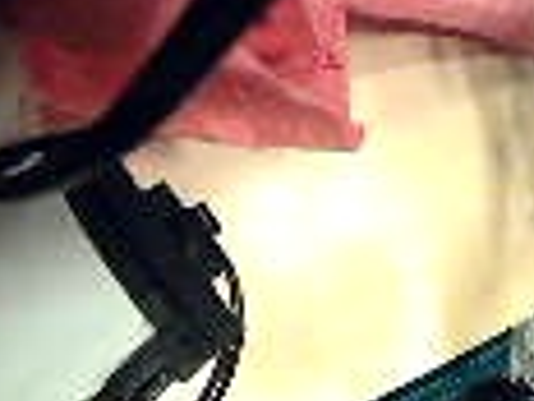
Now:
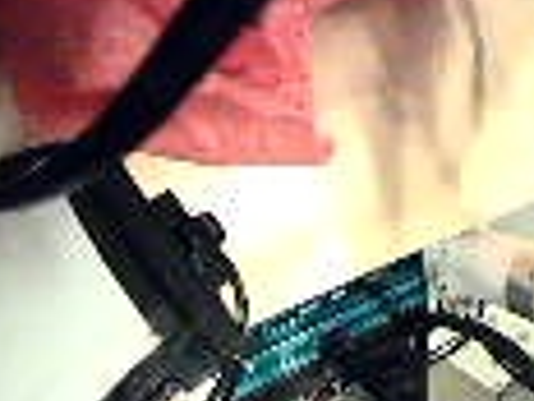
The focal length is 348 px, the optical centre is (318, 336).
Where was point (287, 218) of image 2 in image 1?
[379, 289]
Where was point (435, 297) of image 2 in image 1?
[517, 368]
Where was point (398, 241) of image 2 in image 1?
[503, 314]
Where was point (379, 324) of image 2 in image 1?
[452, 399]
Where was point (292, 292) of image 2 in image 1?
[374, 385]
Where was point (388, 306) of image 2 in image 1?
[465, 378]
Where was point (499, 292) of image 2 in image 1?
out of view
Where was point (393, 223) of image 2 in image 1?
[502, 291]
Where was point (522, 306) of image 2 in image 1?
out of view
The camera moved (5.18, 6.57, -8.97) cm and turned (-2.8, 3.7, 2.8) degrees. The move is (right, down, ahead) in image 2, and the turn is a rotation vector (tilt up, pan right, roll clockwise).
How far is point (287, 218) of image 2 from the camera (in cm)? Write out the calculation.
Match in image 1: (379, 289)
Lens distortion: small
Without the rotation = (379, 289) rotated by (2.8, -3.7, -2.8) degrees = (354, 270)
Parallax in x = 354 - 287 = 67 px
Pixels from centre = 354 - 318 = 36 px
Depth = (focal length * move right - pixels from centre * move ahead) / parallax = (348 * 5.18 - 36 * (-8.97)) / 67 = (1802.64 - (-322.92)) / 67 = 2125.56 / 67 = 31.7 cm
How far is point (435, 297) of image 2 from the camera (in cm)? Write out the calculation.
Match in image 1: (517, 368)
Lens distortion: too large to triangulate
Estimated depth ≈ 50.4 cm
